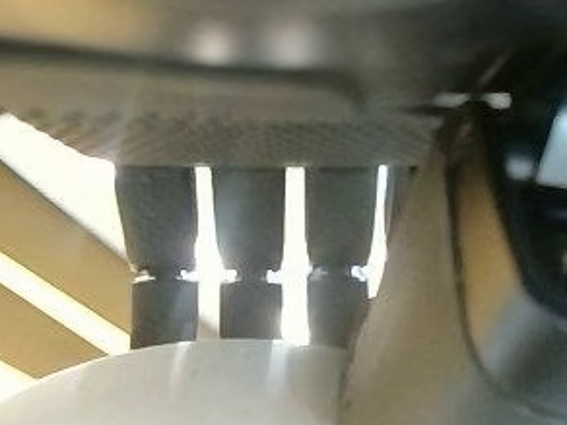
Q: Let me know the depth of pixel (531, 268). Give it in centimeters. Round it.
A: About 4 centimeters.
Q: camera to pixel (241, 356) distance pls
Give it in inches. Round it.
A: Close to 4 inches.
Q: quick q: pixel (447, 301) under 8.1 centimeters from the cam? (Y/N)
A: Y
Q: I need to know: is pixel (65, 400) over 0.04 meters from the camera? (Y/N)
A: Y
